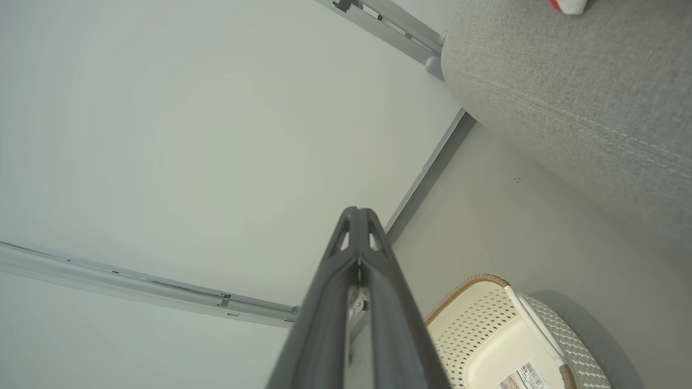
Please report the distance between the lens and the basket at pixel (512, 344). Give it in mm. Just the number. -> 487
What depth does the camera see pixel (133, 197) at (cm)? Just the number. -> 78.4
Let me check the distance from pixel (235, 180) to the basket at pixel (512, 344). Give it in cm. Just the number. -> 76.1
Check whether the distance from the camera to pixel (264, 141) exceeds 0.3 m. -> Yes
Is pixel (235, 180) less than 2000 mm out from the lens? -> Yes
